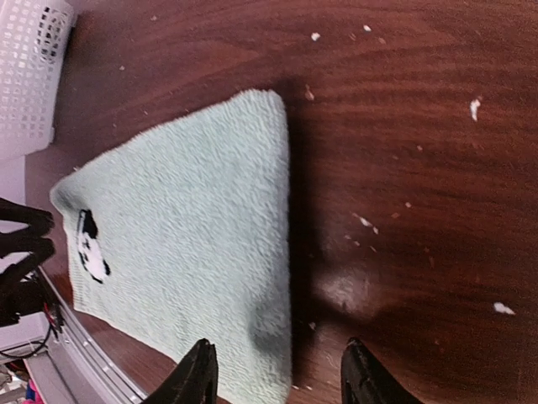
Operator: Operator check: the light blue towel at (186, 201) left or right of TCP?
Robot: Left, that's it.
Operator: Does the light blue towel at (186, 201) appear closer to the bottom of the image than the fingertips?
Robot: No.
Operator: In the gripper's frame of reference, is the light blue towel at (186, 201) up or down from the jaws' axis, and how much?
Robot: Move 36 mm up.
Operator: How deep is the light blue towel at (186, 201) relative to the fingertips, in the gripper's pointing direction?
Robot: 52 mm more.
